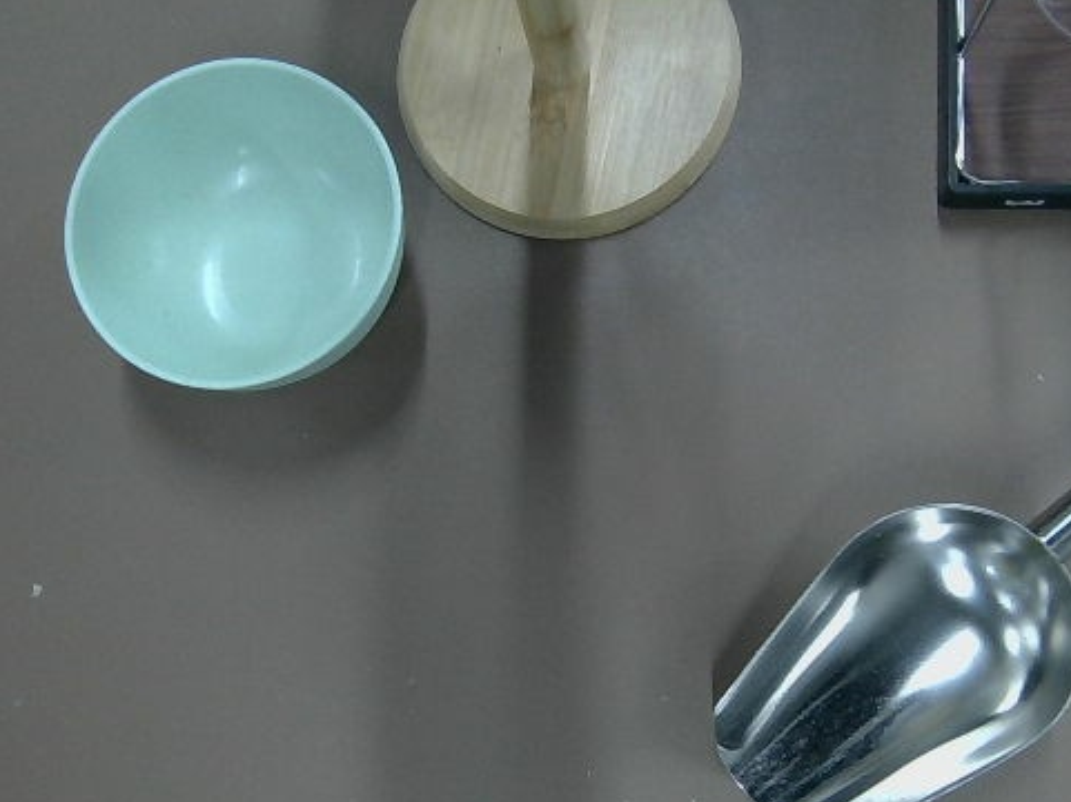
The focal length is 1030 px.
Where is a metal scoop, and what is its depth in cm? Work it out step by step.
Position in the image: (927, 656)
Opposite edges: (956, 506), (1065, 705)
Size in the image = sqrt((1065 - 956)^2 + (705 - 506)^2) = 227 px
True size ≈ 8.1 cm
Distance from the camera = focal length * true size / size in the image = 1030 * 8.1 / 227 = 36.8 cm
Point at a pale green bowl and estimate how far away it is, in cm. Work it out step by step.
Position in the image: (234, 199)
Opposite edges: (233, 61), (233, 388)
Size in the image = 388 - 61 = 327 px
True size ≈ 13.1 cm
Distance from the camera = focal length * true size / size in the image = 1030 * 13.1 / 327 = 41.3 cm
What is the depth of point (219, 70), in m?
0.411
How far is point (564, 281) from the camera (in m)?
0.447
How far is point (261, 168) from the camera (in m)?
0.445
